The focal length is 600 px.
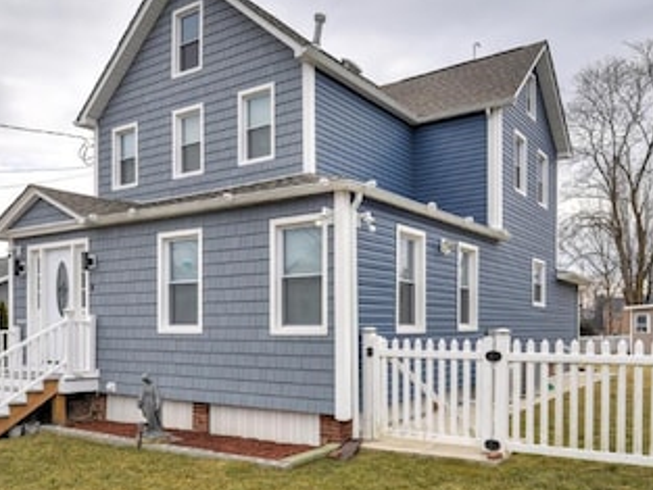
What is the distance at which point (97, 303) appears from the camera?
9913 millimetres

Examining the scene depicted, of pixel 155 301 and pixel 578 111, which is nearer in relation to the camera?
pixel 155 301

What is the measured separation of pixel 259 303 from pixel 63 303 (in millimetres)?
4352

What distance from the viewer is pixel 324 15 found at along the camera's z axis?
11191 mm

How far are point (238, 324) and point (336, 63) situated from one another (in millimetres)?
4363

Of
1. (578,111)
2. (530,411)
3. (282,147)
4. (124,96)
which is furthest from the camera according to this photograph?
(578,111)

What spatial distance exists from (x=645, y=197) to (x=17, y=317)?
26758mm

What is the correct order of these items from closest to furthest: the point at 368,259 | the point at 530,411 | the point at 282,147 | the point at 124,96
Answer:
the point at 530,411, the point at 368,259, the point at 282,147, the point at 124,96

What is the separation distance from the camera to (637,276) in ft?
91.4

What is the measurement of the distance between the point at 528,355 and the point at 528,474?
1227 millimetres

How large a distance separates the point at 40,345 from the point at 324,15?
24.8ft

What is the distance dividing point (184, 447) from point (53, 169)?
17.6 metres

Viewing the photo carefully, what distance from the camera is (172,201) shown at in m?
9.65

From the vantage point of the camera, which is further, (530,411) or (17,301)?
(17,301)

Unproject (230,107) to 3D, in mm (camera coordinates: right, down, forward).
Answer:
(-1590, -2297, 9931)

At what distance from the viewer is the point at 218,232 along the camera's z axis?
8.52 metres

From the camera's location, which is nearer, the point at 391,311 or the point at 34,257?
the point at 391,311

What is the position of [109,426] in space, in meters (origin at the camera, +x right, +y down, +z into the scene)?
(-3.32, 2.77, 9.36)

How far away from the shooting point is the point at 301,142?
9085 mm

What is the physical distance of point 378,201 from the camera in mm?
7903

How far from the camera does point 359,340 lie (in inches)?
299

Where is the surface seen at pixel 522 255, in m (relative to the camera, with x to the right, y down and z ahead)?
(4.24, 0.22, 12.82)

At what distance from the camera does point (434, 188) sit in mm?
11947
